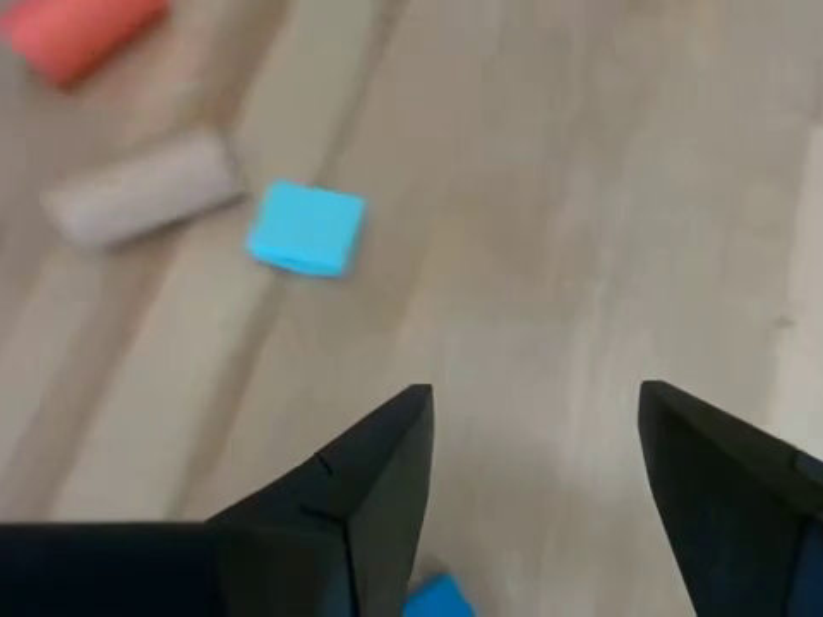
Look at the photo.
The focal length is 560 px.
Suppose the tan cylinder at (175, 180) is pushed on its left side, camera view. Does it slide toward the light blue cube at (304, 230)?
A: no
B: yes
B
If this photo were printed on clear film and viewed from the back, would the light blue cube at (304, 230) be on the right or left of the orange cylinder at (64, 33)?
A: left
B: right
A
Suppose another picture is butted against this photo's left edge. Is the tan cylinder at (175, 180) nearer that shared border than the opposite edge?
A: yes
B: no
A
